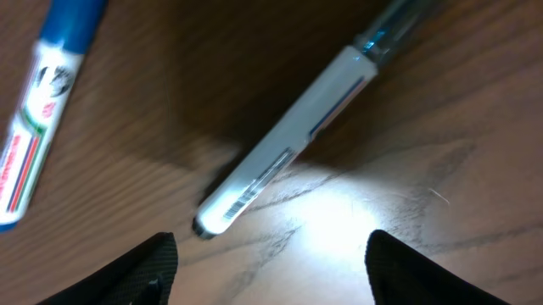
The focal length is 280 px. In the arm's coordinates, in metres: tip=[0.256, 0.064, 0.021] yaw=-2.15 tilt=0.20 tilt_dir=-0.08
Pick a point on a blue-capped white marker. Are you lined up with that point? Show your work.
Blue-capped white marker: pixel (74, 15)
Where the gripper would land: (276, 206)
Gap right in the picture ≈ -0.077 m
Gap up in the picture ≈ 0.081 m
Picture right, in the arm's axes = (cos(yaw), sin(yaw)) = (cos(-2.15), sin(-2.15)) = (-0.547, -0.837)
Picture up, in the arm's axes = (-sin(yaw), cos(yaw)) = (0.837, -0.547)
Move = gap right × picture right + gap up × picture up = -0.077 × (-0.547, -0.837) + 0.081 × (0.837, -0.547) = (0.110, 0.020) m
Goal = tip + move = (0.256, 0.064) + (0.110, 0.020) = (0.366, 0.084) m
Distance to move = √(0.110² + 0.020²) = 0.112 m
Lined up (within 0.02 m)? 0.112 ≥ 0.02, so no
